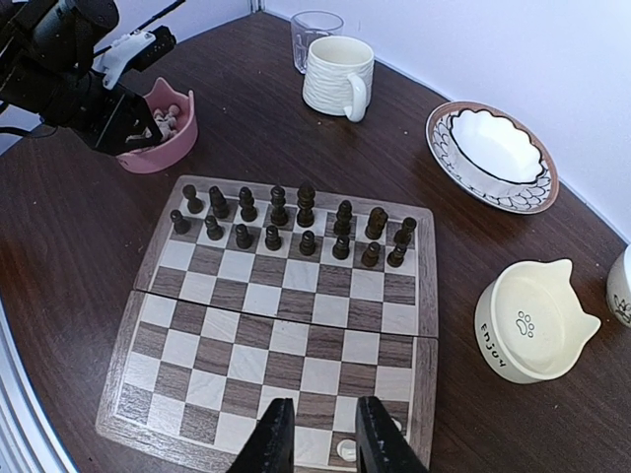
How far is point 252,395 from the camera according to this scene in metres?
0.246

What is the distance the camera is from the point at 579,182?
0.432 metres

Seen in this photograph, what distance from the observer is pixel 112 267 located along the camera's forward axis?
319mm

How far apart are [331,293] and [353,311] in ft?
0.085

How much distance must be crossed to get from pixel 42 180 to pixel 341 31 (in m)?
0.510

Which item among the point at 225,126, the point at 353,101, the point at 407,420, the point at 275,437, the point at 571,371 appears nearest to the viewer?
the point at 275,437

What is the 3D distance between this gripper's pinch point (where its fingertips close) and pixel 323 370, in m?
0.178

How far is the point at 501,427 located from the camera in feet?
0.843

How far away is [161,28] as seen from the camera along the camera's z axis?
27.0 cm

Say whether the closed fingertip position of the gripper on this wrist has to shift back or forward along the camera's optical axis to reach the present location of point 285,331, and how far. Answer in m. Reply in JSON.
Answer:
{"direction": "forward", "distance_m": 0.183}

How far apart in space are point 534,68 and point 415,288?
15.13 inches

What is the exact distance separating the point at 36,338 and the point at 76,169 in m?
0.245

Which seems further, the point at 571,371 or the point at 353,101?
the point at 353,101

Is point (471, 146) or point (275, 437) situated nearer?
point (275, 437)

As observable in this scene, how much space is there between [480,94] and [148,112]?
49.1 cm

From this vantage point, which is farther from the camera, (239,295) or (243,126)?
(243,126)

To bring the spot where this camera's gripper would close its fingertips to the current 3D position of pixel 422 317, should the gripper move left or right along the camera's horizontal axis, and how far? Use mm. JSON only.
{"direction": "right", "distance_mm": 91}

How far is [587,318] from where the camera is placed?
0.877 feet

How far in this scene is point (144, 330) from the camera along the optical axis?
10.42 inches

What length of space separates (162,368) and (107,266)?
0.145 metres

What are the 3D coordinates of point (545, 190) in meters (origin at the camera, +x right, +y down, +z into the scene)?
(0.298, -0.057, 0.372)

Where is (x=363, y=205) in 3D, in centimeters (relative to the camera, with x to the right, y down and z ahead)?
(4.5, -3.0, 35.1)

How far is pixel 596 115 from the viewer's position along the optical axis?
13.80 inches

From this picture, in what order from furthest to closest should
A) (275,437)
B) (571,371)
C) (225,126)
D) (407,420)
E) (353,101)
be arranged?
(225,126) → (353,101) → (571,371) → (407,420) → (275,437)

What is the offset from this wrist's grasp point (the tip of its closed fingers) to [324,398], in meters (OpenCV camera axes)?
(0.002, 0.079, 0.156)

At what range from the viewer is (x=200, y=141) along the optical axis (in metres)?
0.422

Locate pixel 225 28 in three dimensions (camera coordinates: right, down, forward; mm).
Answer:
(-207, -447, 615)
